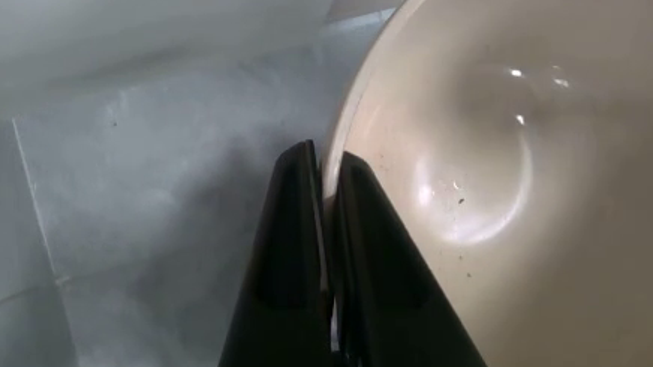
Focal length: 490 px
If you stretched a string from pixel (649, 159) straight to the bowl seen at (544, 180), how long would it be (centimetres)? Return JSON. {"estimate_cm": 3.1}
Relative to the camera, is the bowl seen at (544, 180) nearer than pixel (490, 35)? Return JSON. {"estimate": false}
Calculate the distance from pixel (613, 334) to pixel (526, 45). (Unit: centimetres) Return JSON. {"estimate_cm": 9.6}
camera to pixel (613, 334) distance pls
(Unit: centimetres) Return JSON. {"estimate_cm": 16.2}
